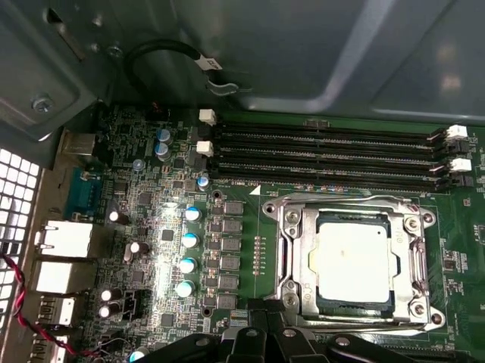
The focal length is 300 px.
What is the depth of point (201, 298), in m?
0.167
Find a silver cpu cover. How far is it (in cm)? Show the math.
Location: (352, 252)
Endpoints: (277, 263), (426, 265)
Apparent span = sqrt((426 - 277)^2 + (265 - 263)^2) = 149 px
True span: about 8.3 cm
Depth = focal length * true span / apparent span = 300 * 8.3 / 149 = 16.7 cm
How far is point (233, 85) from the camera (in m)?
0.172
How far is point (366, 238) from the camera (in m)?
0.167
